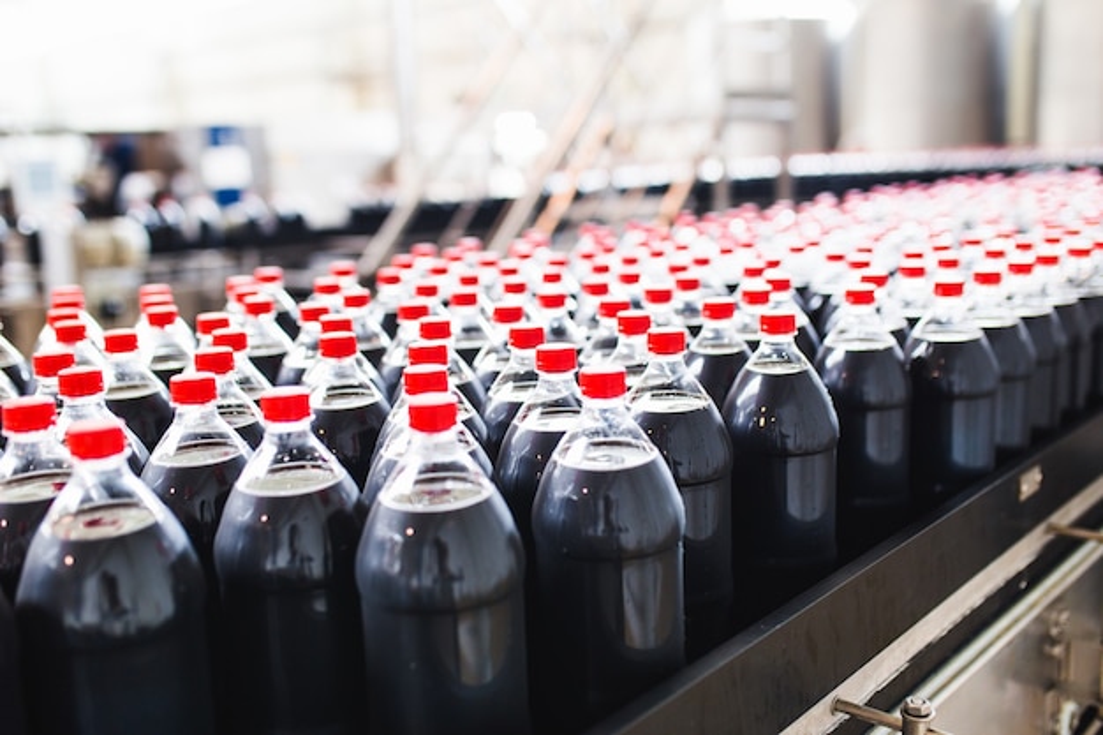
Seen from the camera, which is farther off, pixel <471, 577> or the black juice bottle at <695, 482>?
the black juice bottle at <695, 482>
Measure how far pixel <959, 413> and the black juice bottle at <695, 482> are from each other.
40 cm
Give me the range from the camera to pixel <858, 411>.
158 cm
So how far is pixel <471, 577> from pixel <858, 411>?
56 cm
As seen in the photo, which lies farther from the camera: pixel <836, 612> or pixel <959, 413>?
pixel <959, 413>
